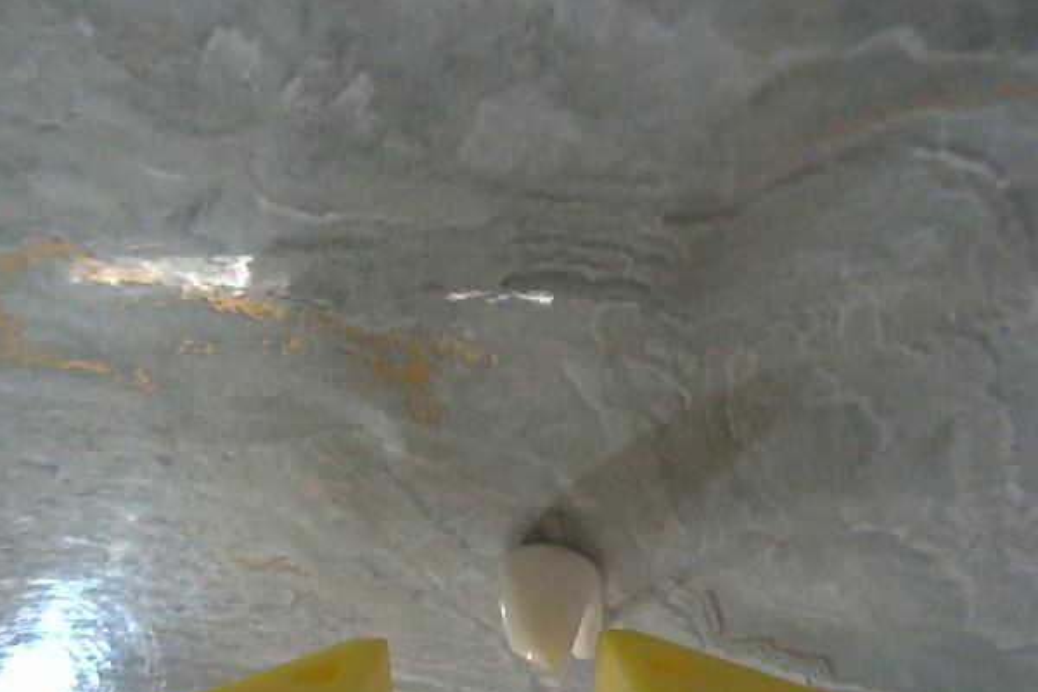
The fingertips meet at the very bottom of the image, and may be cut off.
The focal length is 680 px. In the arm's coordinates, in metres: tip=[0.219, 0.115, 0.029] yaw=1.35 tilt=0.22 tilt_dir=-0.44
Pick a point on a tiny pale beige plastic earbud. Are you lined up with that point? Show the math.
Tiny pale beige plastic earbud: pixel (551, 590)
Where the gripper would land: (497, 572)
Error right in the image ≈ 0.008 m
Error up in the image ≈ -0.001 m
Image right, in the arm's axes = (cos(yaw), sin(yaw)) = (cos(1.35), sin(1.35)) = (0.219, 0.976)
Image up, in the arm's axes = (-sin(yaw), cos(yaw)) = (-0.976, 0.219)
Move = error right * image right + error up * image up = 0.008 * (0.219, 0.976) + (-0.001) * (-0.976, 0.219) = (0.003, 0.008) m
New position = tip + move = (0.219, 0.115) + (0.003, 0.008) = (0.222, 0.123) m
Length of the move = sqrt(0.003^2 + 0.008^2) = 0.009 m
Lined up (within 0.02 m)? 0.009 < 0.02, so yes
